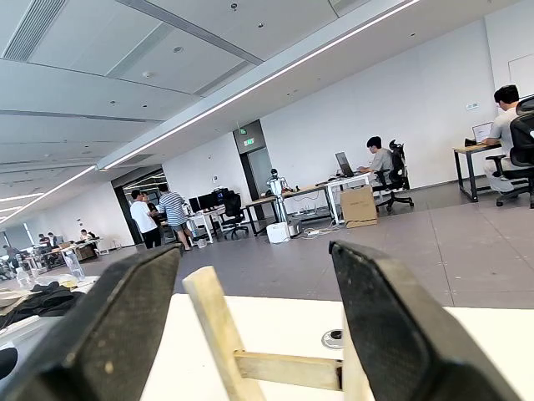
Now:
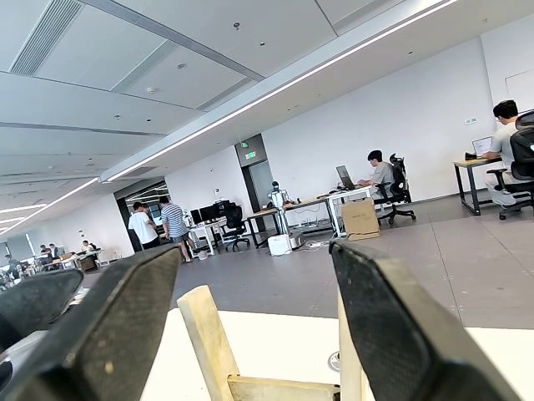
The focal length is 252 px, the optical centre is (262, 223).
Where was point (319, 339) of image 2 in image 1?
[317, 320]
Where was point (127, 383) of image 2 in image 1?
on the gripper
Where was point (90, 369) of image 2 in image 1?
on the gripper
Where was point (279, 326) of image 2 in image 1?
[278, 308]
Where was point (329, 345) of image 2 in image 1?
[326, 325]
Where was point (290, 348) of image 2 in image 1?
[290, 329]
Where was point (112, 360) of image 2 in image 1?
on the gripper
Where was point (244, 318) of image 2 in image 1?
[246, 302]
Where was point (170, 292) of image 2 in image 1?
on the gripper
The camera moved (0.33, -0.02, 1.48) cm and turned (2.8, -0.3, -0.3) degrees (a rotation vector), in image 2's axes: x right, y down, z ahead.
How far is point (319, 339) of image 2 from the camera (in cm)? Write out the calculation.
Match in image 1: (317, 320)
Lens distortion: small
With the camera's turn undone = (317, 320) rotated by (-2.8, 0.3, 0.3) degrees = (319, 335)
Parallax in y = 335 − 339 = -4 px, too small to triangulate
Depth by eye ≈ 43.6 cm
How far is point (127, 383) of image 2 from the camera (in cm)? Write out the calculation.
Match in image 1: it moves with the camera, so can't triangulate
Depth by eye ≈ 6.4 cm
